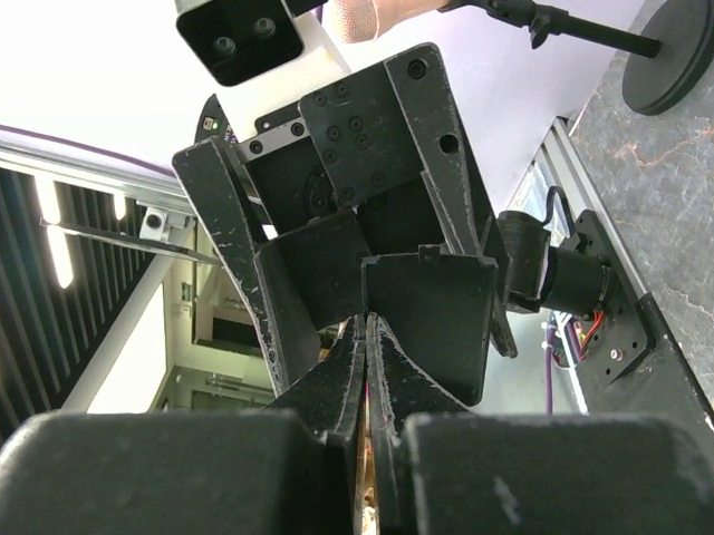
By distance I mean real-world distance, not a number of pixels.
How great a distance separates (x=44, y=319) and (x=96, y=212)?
837 mm

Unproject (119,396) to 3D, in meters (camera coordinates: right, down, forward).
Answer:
(-2.032, 1.107, 4.180)

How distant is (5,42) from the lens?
2.256 ft

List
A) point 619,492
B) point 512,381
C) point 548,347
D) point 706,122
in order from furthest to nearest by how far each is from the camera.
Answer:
point 512,381 → point 548,347 → point 706,122 → point 619,492

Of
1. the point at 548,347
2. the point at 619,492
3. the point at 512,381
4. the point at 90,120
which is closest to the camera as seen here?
the point at 619,492

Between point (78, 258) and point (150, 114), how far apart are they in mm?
3352

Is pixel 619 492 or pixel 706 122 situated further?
pixel 706 122

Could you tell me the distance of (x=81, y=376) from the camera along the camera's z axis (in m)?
4.008

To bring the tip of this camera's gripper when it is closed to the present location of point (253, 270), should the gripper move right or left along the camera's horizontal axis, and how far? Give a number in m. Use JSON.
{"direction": "left", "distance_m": 0.042}

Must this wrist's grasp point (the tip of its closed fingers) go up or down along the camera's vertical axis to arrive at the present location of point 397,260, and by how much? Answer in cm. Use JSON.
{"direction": "up", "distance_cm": 2.0}

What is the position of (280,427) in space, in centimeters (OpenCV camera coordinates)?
(-0.5, 1.1, 3.4)

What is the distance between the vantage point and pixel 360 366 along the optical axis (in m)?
0.100

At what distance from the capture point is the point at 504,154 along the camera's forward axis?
0.734 meters

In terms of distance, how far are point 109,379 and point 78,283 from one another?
3.006 feet

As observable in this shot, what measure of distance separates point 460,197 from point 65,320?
4.093 m

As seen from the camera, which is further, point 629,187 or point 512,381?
point 512,381

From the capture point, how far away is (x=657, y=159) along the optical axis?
1.456 ft

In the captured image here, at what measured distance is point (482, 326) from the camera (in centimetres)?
14.9

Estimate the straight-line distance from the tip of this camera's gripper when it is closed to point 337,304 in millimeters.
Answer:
72

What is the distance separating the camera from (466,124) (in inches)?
27.70

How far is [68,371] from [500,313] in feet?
14.493

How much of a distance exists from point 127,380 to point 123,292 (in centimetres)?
79.0

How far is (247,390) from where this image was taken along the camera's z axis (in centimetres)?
492.4

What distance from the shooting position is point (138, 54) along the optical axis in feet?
2.228

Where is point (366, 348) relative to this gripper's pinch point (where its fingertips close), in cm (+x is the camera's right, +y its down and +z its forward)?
(-0.1, 0.1, -3.7)

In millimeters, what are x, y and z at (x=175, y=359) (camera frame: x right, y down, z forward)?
(-1744, 889, 4694)
